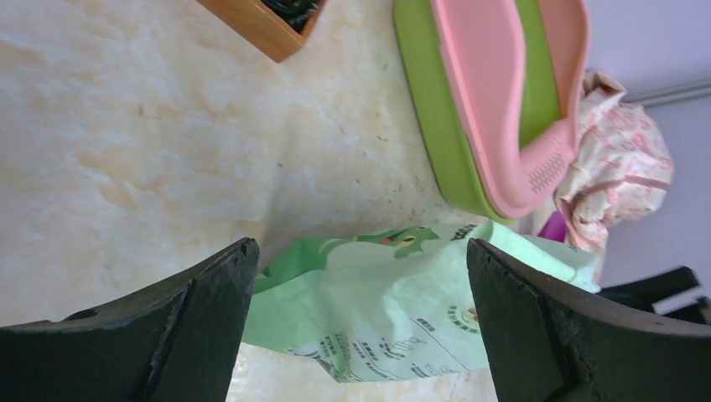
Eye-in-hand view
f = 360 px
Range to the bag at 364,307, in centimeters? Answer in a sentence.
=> The bag at 364,307 appears at a camera distance of 25 cm.
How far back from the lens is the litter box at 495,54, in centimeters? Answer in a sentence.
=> From the lens, the litter box at 495,54 is about 37 cm away.
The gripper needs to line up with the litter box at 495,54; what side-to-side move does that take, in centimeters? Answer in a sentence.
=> To line the gripper up with the litter box at 495,54, it needs to move 14 cm to the right.
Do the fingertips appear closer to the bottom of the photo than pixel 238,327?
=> No.
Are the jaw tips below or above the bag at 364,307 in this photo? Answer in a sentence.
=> In the photo, the jaw tips are above the bag at 364,307.
